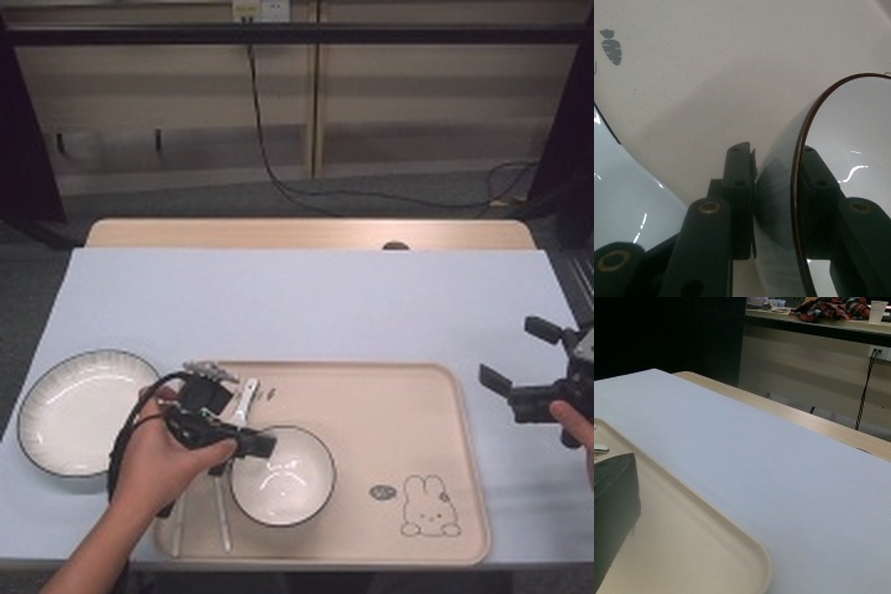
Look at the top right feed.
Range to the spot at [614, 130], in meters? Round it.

Estimated at 0.12 m.

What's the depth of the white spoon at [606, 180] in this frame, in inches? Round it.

Depth: 4 in.

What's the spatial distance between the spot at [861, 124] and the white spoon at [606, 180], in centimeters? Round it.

Roughly 10 cm in a straight line.

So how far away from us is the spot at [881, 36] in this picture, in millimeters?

Somewhere near 250 mm.

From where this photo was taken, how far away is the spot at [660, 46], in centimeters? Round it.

About 14 cm.

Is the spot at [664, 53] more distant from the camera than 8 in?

No.

